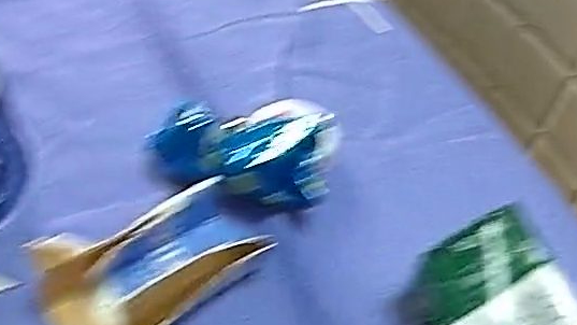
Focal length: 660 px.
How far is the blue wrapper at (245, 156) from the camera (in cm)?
27.9
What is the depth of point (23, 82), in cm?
33.5
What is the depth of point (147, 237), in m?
0.251
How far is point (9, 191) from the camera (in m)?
0.275
